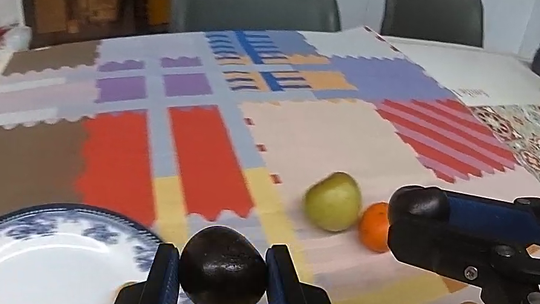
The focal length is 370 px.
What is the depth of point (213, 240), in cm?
11.9
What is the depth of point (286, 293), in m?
0.10
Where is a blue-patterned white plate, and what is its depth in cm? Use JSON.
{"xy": [36, 272], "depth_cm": 25.0}
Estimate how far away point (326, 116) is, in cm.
45.7
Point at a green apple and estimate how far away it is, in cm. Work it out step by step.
Position in the image: (332, 204)
Endpoints: (309, 219), (359, 188)
Apparent size = √((359 - 309)² + (219 - 188)²) = 59 px
Real size ≈ 4.8 cm
Depth = focal length · real size / apparent size = 370 · 4.8 / 59 = 30.1 cm
